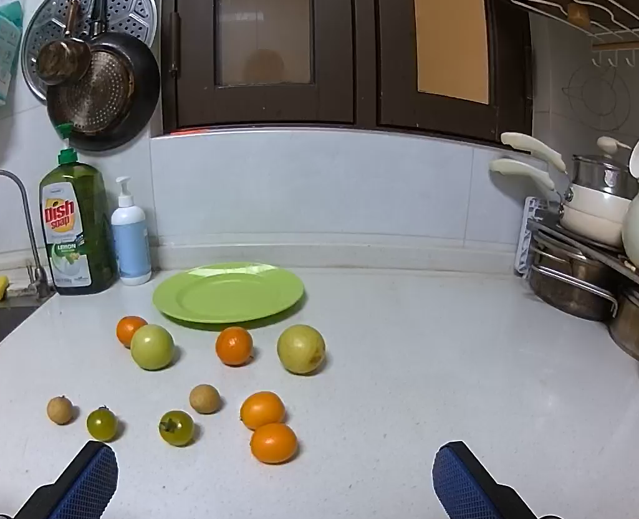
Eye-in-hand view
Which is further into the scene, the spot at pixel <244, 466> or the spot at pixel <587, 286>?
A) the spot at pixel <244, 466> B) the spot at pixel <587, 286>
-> B
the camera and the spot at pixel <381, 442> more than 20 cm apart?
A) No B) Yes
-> B
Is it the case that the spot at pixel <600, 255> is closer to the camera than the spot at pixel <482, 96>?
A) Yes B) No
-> A
